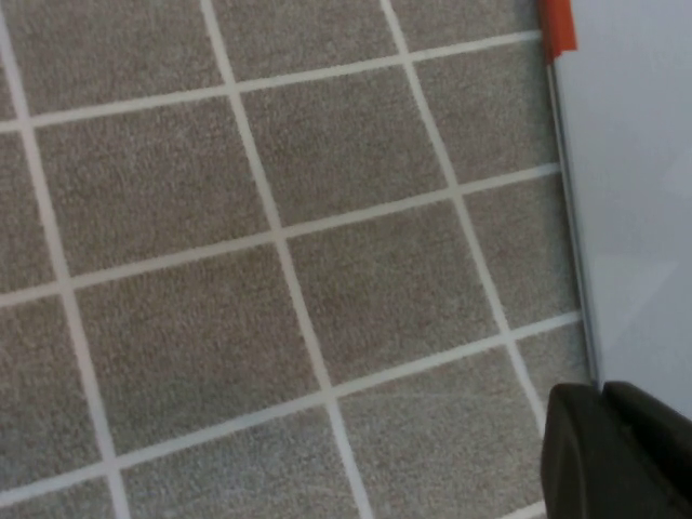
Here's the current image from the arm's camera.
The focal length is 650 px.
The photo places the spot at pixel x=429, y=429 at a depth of 7.2 in.
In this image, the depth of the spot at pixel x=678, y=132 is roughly 8.8 in.
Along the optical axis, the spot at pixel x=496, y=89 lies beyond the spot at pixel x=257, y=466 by 1.7 in.
